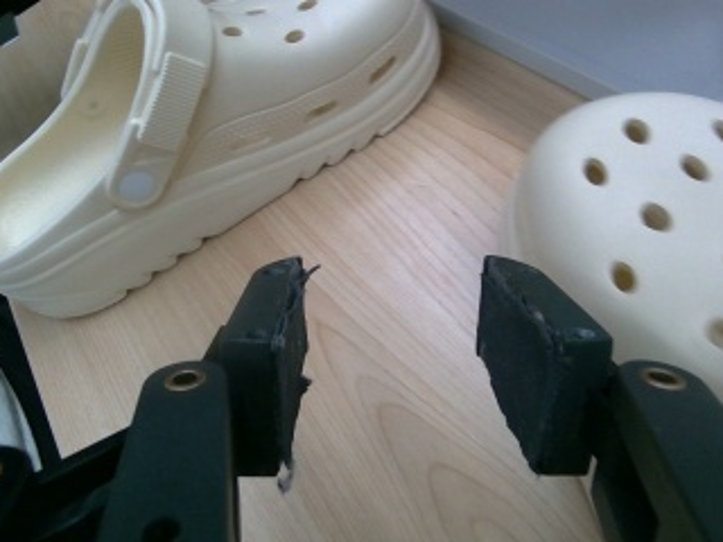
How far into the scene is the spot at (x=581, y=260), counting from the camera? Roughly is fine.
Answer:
~14 centimeters
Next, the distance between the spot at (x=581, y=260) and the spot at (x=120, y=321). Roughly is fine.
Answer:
~21 centimeters
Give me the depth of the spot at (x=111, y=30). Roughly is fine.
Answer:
~22 centimeters
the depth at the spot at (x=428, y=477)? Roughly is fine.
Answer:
~18 centimeters
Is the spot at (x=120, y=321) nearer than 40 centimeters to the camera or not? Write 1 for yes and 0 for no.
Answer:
1
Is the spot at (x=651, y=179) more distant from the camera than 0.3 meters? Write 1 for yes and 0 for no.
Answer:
0
